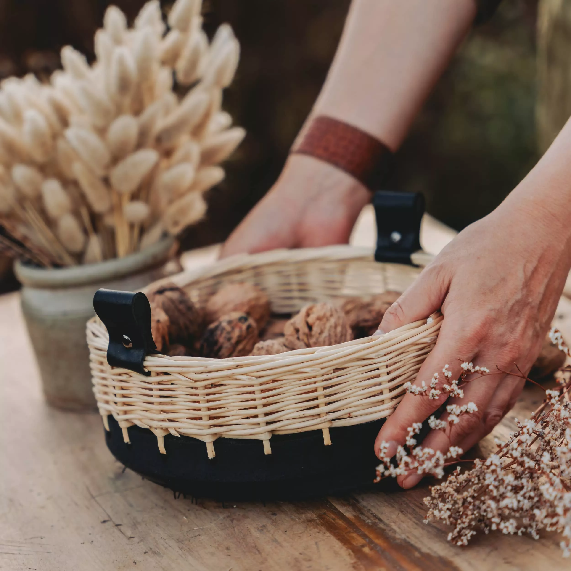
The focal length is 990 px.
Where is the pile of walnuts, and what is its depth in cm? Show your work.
Position in the image: (256, 322)
Endpoints: (152, 323), (381, 318)
Apparent size = sqrt((381 - 152)^2 + (323 - 318)^2) = 229 px
Real size ≈ 14.4 cm
Distance from the camera = focal length * real size / apparent size = 990 * 14.4 / 229 = 62.3 cm
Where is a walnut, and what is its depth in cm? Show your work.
Position in the image: (317, 327)
Endpoints: (284, 332), (346, 322)
Apparent size = sqrt((346 - 284)^2 + (332 - 322)^2) = 63 px
Real size ≈ 3.9 cm
Distance from the camera = focal length * real size / apparent size = 990 * 3.9 / 63 = 61.3 cm
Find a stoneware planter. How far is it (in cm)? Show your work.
Position in the image: (72, 310)
Endpoints: (40, 372), (163, 239)
Apparent size = sqrt((163 - 40)^2 + (372 - 239)^2) = 181 px
Real size ≈ 12.5 cm
Distance from the camera = focal length * real size / apparent size = 990 * 12.5 / 181 = 68.4 cm
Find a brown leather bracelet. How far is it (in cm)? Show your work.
Position in the image: (347, 151)
Endpoints: (306, 130), (389, 171)
Apparent size = sqrt((389 - 306)^2 + (171 - 130)^2) = 93 px
Real size ≈ 7.1 cm
Distance from the camera = focal length * real size / apparent size = 990 * 7.1 / 93 = 75.6 cm
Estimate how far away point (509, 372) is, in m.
0.54
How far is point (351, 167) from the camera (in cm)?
75.0
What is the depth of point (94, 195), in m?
0.67
